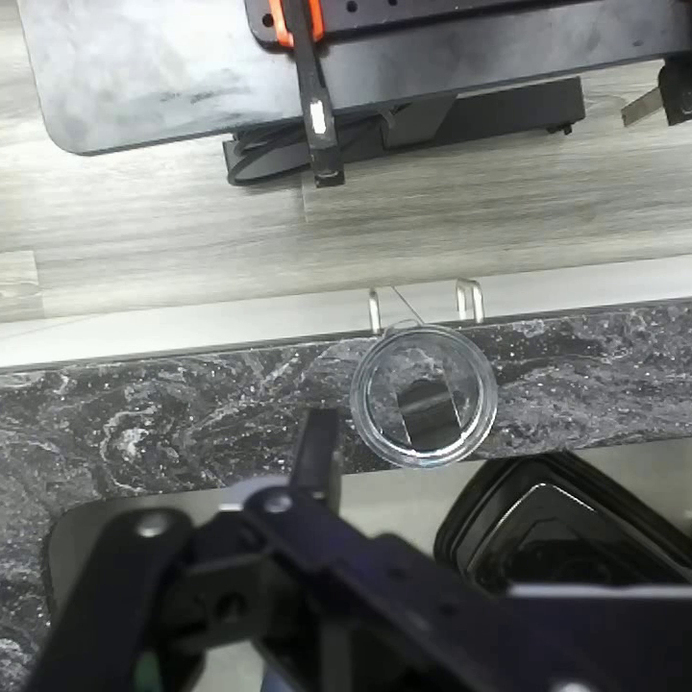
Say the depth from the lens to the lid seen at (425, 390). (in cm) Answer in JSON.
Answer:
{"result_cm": 42.9}
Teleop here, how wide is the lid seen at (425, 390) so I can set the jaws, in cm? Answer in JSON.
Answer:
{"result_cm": 8.8}
